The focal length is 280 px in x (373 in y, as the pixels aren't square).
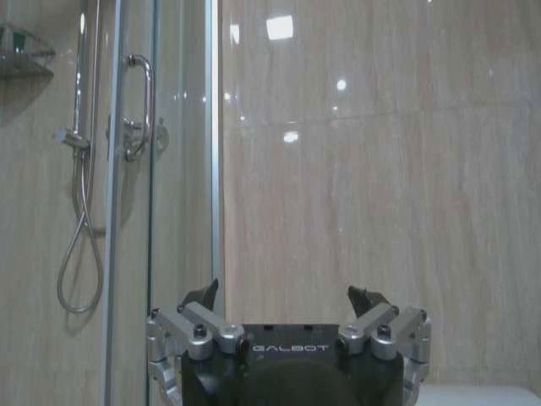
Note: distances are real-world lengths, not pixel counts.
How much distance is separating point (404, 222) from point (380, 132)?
0.229 meters

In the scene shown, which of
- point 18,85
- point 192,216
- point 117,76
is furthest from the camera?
point 18,85

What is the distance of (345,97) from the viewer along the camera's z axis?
911 mm

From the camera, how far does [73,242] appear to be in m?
0.879

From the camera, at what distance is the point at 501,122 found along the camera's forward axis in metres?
0.831

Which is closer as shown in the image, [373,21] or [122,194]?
[122,194]

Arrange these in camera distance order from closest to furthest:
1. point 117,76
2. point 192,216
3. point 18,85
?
1. point 117,76
2. point 192,216
3. point 18,85

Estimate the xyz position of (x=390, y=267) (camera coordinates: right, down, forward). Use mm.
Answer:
(357, 136, 822)

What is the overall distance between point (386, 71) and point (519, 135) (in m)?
0.416

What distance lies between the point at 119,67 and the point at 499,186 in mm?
1016

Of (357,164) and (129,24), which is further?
(357,164)

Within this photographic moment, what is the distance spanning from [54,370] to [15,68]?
0.765 m

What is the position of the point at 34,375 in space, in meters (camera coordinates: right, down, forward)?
(-0.747, 0.398, 0.869)

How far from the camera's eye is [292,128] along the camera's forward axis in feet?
3.034

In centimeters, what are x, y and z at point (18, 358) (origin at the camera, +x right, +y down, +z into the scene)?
(-80.7, 36.0, 88.0)

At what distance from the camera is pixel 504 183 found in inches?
31.84

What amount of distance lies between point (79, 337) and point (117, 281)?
586mm

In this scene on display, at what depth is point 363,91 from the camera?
2.969 feet

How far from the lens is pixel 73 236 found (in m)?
0.888

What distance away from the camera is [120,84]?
48.7cm

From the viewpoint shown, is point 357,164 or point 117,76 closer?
point 117,76

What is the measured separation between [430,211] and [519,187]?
0.255 meters

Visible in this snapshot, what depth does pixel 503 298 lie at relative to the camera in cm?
77.1
